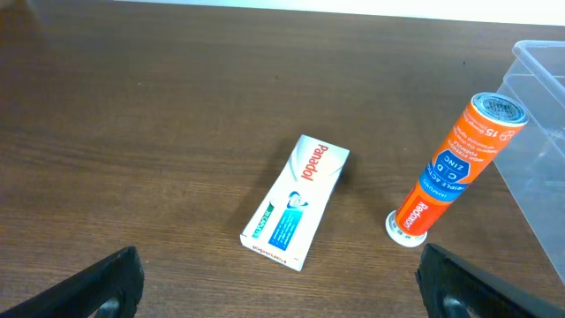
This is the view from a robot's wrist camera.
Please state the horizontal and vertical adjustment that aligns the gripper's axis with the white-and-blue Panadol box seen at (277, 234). 0.004 m to the left, then 0.073 m down.
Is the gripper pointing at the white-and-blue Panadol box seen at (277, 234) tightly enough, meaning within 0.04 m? Nope.
